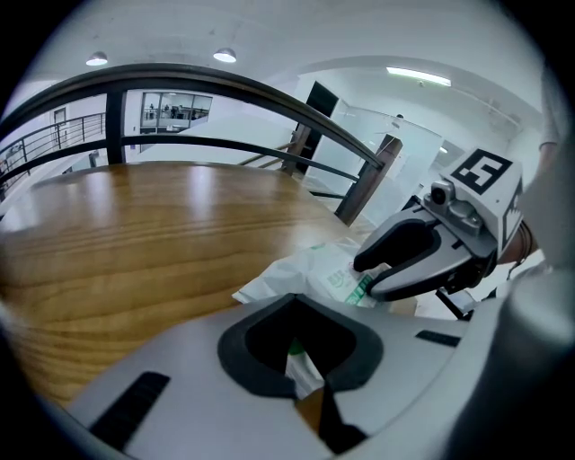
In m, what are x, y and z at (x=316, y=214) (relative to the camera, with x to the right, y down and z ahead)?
(0.070, -0.042, 0.339)

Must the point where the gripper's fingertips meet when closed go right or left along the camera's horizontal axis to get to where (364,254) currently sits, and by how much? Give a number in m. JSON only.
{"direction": "right", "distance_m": 0.076}

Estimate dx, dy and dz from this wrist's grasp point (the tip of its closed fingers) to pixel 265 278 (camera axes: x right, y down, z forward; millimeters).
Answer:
(-31, -7, 16)

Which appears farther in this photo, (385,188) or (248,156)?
(385,188)

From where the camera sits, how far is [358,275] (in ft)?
0.467

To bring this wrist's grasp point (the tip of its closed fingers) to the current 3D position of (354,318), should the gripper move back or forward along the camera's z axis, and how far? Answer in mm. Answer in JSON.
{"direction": "back", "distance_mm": 47}

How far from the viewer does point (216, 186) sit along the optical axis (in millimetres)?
269

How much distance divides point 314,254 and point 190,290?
13.9 cm

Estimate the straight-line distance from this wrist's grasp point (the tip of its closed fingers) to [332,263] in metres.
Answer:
0.062

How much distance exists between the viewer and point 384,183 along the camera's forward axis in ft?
8.438

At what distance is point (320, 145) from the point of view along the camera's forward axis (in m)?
3.571

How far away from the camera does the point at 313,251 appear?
6.31 inches

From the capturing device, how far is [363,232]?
2.333 metres

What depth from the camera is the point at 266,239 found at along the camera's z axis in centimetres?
20.5

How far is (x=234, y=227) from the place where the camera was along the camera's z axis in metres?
0.199

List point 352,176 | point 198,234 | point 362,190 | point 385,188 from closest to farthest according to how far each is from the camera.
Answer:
point 198,234 < point 352,176 < point 362,190 < point 385,188

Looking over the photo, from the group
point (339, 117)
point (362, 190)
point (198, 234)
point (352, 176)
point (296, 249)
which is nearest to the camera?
point (198, 234)

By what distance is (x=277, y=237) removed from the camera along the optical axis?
0.217m

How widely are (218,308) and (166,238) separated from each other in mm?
113

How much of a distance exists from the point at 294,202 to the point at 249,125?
187.3 centimetres

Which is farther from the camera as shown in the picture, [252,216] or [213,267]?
[252,216]

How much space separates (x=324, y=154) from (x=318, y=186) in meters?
1.006

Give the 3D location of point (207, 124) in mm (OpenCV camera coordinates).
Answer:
(-998, -1313, 1274)

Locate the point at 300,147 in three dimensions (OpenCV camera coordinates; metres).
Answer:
(0.188, -1.369, 2.032)

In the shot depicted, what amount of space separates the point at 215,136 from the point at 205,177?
1.718 m

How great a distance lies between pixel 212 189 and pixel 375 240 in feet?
0.994

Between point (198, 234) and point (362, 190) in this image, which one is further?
point (362, 190)
